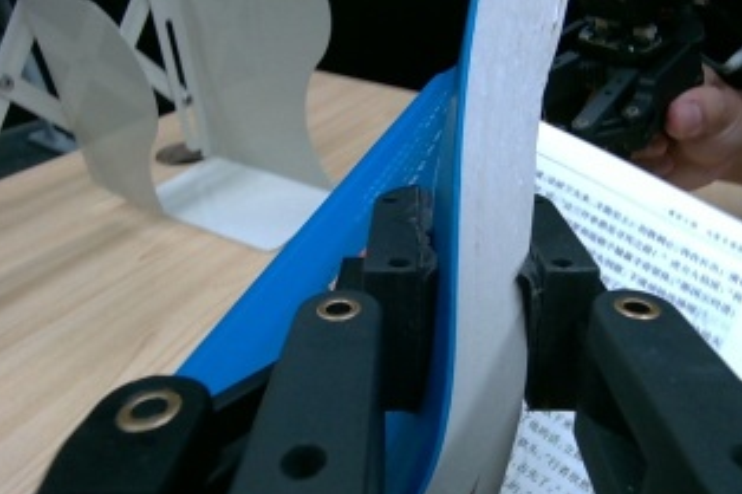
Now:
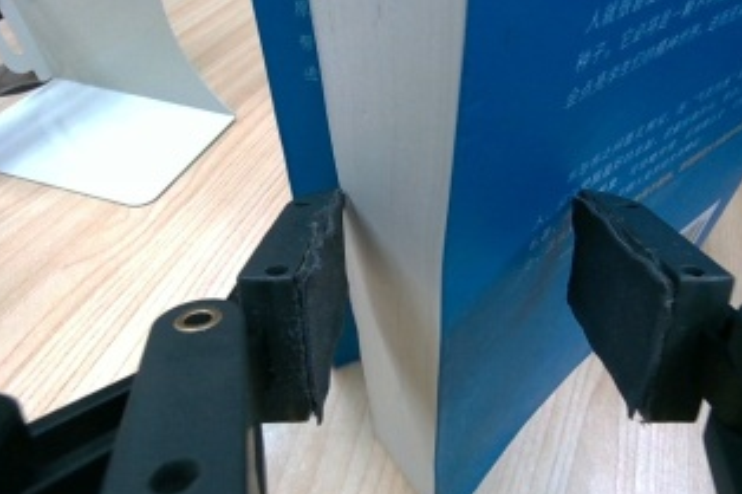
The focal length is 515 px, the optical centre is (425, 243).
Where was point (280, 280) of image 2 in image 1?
[404, 272]
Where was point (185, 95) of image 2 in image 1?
[306, 176]
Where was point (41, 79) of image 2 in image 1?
[203, 155]
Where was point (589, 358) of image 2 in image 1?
hidden
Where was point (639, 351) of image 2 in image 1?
on the gripper
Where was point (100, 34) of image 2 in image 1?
[255, 128]
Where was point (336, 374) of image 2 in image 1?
hidden
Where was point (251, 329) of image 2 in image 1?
on the gripper
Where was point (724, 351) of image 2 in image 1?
on the gripper
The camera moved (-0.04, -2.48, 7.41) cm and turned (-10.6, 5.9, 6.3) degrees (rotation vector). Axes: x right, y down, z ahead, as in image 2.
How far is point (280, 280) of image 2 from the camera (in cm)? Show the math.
In image 1: (404, 272)
Lens distortion: small
With the camera's turn undone = (404, 272) rotated by (10.6, -5.9, -6.3) degrees = (348, 181)
Shift in y = 181 − 280 = -99 px
Pixels from centre = 181 − 243 = -62 px
Depth = (focal length × move down − pixels from centre × move ahead) ÷ shift = (515 × (-2.48) − (-62) × 7.41) ÷ (-99) = (-1277.2 − (-459.42)) ÷ (-99) = -817.78 ÷ (-99) = 8.3 cm
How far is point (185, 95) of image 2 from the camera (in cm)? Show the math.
In image 1: (306, 176)
Lens distortion: small
With the camera's turn undone = (306, 176) rotated by (10.6, -5.9, -6.3) degrees = (230, 90)
Shift in x = 230 − 185 = 45 px
Pixels from centre = 230 − 425 = -195 px
Depth = (focal length × move right − pixels from centre × move ahead) ÷ shift = (515 × (-0.04) − (-195) × 7.41) ÷ 45 = (-20.6 − (-1444.95)) ÷ 45 = 1424.35 ÷ 45 = 31.7 cm
